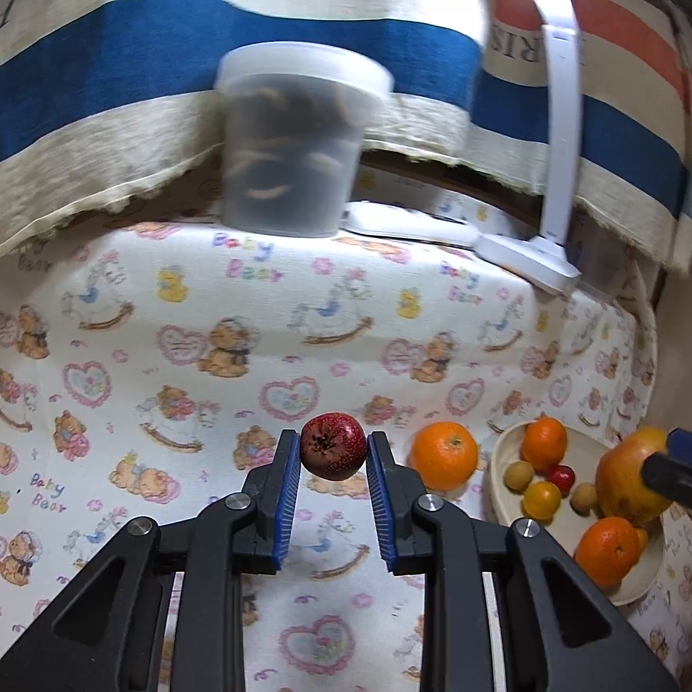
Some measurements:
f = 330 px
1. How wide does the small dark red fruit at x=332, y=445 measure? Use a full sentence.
The breadth of the small dark red fruit at x=332, y=445 is about 2.4 cm.
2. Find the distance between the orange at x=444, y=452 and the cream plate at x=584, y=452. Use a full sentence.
The direct distance between the orange at x=444, y=452 and the cream plate at x=584, y=452 works out to 18.4 cm.
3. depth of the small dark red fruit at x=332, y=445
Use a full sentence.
The small dark red fruit at x=332, y=445 appears at a camera distance of 11.4 cm.
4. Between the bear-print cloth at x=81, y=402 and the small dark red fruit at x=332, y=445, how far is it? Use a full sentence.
Taking depth into account, the small dark red fruit at x=332, y=445 and the bear-print cloth at x=81, y=402 are 16.7 cm apart.
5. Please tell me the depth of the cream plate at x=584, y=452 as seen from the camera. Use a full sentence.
The depth at the cream plate at x=584, y=452 is 23.9 cm.
